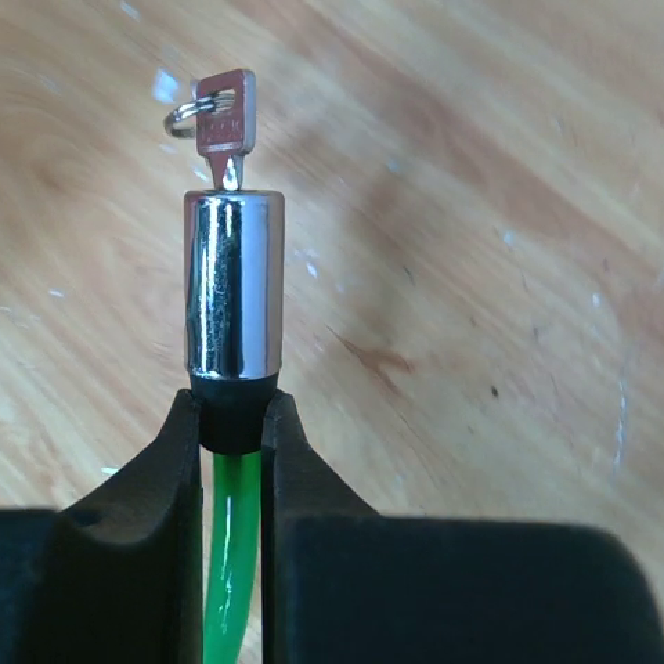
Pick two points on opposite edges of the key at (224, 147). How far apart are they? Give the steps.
Physical size ~ 2.2 cm
Opposite edges: (224, 74), (224, 188)
Size in the image = 188 - 74 = 114 px
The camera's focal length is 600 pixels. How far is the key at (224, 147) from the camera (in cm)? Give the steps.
Distance = focal length * physical size / size in the image = 600 * 2.2 / 114 = 11.6 cm
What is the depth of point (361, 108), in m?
0.179
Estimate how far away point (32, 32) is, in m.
0.211
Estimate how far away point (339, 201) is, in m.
0.185
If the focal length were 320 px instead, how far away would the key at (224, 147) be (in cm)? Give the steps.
Distance = focal length * physical size / size in the image = 320 * 2.2 / 114 = 6.2 cm
